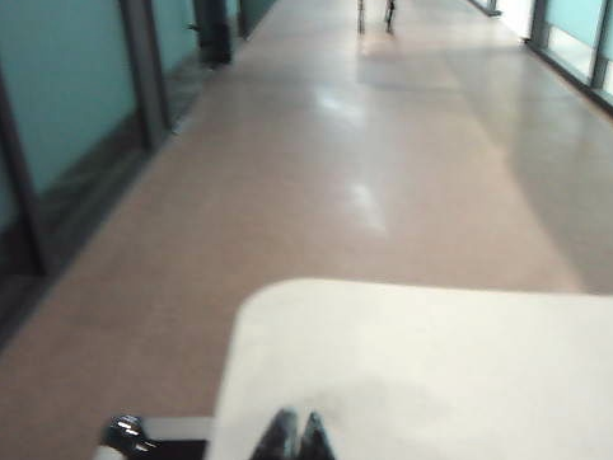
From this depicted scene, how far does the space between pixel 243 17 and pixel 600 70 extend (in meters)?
1.88

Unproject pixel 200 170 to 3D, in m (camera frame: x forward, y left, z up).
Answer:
(1.971, 0.355, 0.200)

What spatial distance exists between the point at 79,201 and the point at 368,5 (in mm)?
3129

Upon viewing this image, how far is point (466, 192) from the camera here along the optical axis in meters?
1.85

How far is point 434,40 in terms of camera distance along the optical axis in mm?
3378

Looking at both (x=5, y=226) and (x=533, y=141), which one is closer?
(x=5, y=226)

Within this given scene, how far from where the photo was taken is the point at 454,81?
108.09 inches

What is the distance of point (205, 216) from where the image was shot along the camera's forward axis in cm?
172.8

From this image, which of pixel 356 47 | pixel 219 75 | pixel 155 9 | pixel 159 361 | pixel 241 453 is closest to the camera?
pixel 241 453

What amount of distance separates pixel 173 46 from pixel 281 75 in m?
0.70

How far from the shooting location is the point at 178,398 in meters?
1.14

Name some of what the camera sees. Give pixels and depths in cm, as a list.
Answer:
- pale floor (358, 178): 192.9 cm
- table (510, 394): 30.4 cm

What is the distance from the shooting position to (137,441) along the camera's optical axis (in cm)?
58.1

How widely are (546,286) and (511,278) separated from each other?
0.09 metres

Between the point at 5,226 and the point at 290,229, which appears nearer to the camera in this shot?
the point at 5,226

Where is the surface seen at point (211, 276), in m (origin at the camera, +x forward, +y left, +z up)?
(1.476, 0.235, -0.115)

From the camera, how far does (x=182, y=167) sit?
6.553 feet

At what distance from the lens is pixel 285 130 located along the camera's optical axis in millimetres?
2271
